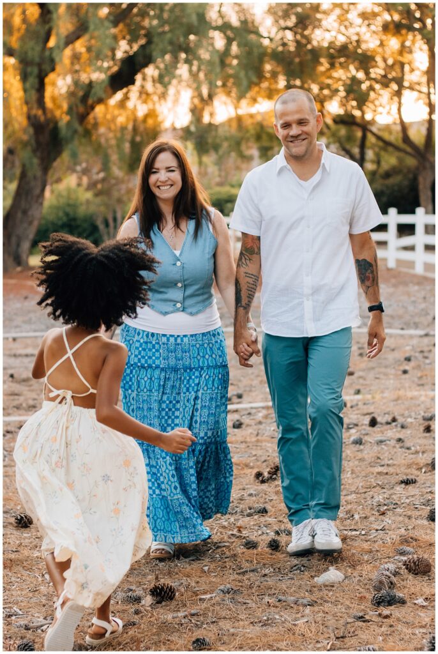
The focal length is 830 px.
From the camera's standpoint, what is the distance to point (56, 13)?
18.1 metres

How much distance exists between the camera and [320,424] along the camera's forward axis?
12.8ft

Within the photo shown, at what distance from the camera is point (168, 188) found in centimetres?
414

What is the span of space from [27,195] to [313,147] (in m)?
18.8

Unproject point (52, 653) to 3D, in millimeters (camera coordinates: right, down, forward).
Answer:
(-535, 1044, 2668)

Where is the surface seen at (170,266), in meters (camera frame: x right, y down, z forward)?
(-0.24, -0.30, 4.10)

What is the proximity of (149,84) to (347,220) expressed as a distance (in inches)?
693

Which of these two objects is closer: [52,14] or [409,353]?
[409,353]

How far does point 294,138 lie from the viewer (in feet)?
12.9

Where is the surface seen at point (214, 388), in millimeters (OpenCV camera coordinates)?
(-24, 304, 4113)

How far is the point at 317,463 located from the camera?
12.9 ft

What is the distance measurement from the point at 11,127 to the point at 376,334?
660 inches

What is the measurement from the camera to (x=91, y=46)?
62.0 feet

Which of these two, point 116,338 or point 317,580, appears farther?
point 116,338

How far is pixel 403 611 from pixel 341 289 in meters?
1.48

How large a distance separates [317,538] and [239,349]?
3.17 ft

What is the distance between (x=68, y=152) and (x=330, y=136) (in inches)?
585

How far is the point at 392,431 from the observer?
20.0 ft

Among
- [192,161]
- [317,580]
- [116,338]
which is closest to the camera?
[317,580]

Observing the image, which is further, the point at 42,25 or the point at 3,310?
the point at 42,25

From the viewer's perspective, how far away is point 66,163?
27844 millimetres

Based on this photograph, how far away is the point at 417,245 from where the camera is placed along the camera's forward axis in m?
19.5

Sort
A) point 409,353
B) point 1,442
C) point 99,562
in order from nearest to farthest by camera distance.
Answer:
point 99,562
point 1,442
point 409,353
